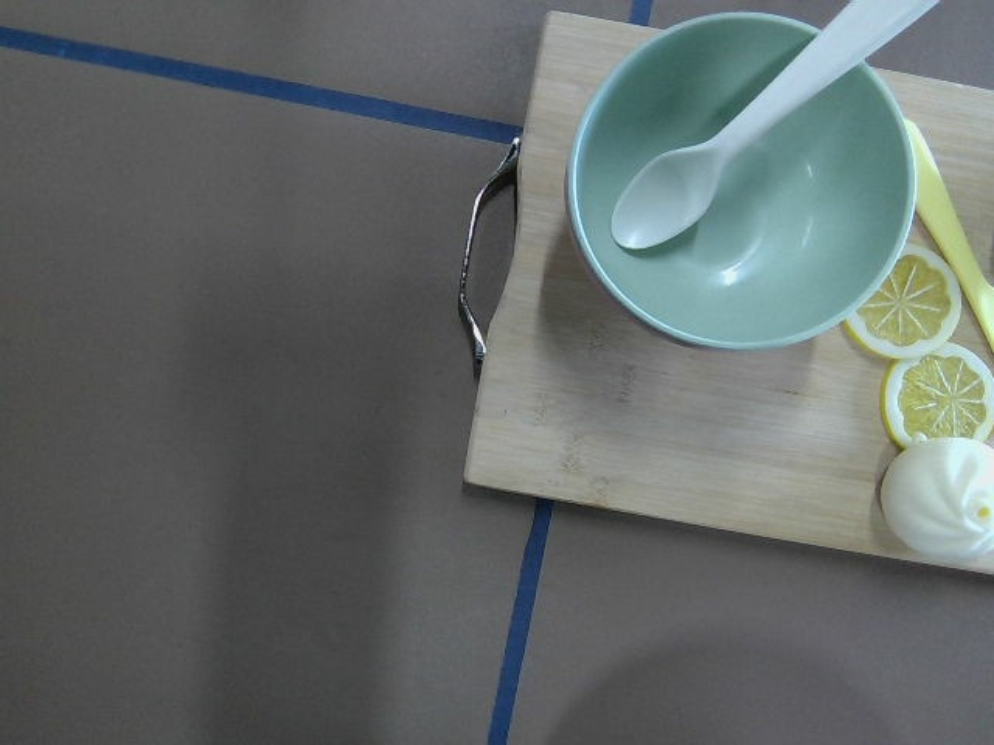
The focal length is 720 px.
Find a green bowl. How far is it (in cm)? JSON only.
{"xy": [802, 233], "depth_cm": 32.4}
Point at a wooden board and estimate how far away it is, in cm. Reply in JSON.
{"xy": [609, 415], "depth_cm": 35.6}
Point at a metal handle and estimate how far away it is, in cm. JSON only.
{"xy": [505, 174], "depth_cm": 36.6}
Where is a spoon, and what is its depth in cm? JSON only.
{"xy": [671, 193], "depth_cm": 32.1}
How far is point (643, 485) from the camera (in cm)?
35.7
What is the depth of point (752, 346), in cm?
28.2
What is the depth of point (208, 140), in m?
0.365
